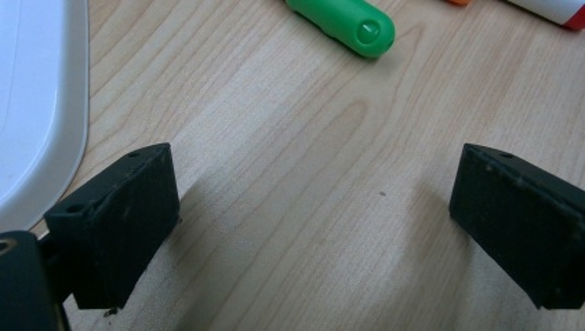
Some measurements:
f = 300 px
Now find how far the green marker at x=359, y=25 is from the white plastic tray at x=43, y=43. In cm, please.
11.8 centimeters
